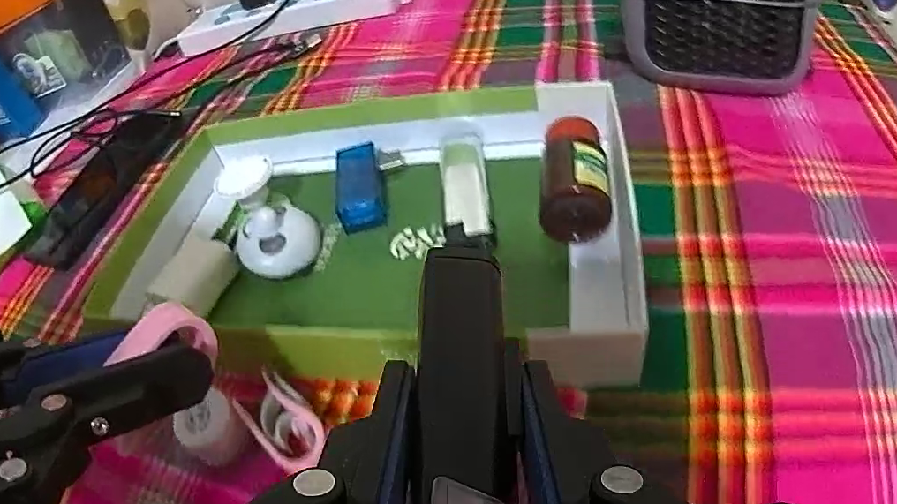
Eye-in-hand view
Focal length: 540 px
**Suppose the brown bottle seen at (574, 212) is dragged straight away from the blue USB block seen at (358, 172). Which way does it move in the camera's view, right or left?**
right

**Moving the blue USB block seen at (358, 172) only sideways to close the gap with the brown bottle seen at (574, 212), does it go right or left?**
right

